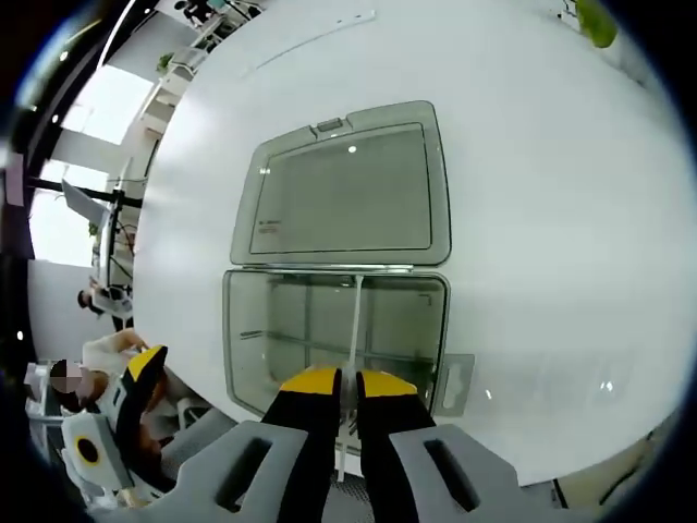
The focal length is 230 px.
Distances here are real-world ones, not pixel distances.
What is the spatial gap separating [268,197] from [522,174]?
200 mm

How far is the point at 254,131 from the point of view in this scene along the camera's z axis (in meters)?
0.245

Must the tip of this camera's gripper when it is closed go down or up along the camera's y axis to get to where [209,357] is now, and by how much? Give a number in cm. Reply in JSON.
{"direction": "down", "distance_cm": 5.9}

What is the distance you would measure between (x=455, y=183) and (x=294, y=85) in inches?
9.61

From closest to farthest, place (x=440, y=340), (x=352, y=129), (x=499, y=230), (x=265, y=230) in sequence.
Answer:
(x=440, y=340) < (x=499, y=230) < (x=352, y=129) < (x=265, y=230)

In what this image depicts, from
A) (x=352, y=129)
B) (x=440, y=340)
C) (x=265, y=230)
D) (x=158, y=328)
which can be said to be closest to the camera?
(x=440, y=340)

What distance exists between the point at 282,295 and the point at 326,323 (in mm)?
49

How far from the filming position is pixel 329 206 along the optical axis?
0.495ft

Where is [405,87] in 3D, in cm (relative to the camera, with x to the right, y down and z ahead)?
(5.3, -16.7, 16.3)

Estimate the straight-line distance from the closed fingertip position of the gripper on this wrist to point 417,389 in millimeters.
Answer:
54

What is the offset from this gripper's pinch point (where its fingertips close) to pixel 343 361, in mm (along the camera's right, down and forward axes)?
(-9, 11, 42)

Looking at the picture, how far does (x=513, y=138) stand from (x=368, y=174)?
0.399 ft

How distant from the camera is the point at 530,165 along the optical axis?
0.387 ft

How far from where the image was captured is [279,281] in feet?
0.653

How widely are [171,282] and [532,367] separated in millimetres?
479

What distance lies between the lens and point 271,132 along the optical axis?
228 millimetres

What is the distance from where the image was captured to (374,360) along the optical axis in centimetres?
15.7

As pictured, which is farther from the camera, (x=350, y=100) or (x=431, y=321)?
(x=350, y=100)

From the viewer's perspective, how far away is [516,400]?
0.110 meters

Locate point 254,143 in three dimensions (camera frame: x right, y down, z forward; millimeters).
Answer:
(-118, -153, 240)

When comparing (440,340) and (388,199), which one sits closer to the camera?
(440,340)

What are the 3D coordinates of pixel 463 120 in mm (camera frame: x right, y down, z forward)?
(92, -117, 141)

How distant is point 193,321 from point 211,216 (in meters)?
0.152

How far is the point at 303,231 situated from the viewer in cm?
15.7

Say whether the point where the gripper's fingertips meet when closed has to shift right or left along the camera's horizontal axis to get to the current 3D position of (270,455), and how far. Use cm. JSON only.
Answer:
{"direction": "left", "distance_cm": 2.6}

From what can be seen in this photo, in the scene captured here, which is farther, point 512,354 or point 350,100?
point 350,100

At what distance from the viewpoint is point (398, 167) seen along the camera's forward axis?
133 mm
